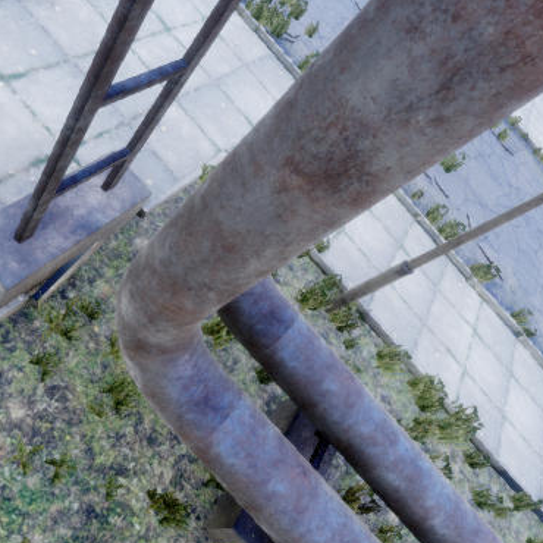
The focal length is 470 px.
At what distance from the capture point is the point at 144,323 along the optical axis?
109 inches

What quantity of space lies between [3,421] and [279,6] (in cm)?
901

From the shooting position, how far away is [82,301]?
413 cm

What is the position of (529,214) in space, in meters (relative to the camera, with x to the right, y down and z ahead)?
(6.57, -1.47, 13.00)

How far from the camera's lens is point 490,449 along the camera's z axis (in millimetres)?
7143

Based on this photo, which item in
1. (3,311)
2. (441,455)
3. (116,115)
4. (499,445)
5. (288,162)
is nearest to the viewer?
(288,162)

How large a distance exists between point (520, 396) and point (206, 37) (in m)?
8.15

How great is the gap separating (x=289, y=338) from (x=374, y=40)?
2.87 metres

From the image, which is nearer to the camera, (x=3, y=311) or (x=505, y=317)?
(x=3, y=311)

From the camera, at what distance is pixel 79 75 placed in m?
5.44

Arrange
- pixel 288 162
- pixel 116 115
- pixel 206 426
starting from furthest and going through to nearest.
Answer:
pixel 116 115
pixel 206 426
pixel 288 162

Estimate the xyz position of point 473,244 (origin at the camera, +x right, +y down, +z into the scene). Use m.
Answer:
(4.05, -0.56, 10.15)

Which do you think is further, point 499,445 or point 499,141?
point 499,141

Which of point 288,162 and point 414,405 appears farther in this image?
point 414,405

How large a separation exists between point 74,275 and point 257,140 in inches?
124

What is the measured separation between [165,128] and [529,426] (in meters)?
7.55

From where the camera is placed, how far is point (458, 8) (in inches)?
50.7

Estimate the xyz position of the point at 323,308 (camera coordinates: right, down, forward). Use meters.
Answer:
(0.63, 0.47, 6.10)

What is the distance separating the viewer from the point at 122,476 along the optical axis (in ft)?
12.7

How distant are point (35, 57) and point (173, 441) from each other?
4.51 m

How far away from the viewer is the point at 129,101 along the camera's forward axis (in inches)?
227

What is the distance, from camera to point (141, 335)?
287cm

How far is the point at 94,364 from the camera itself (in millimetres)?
4120
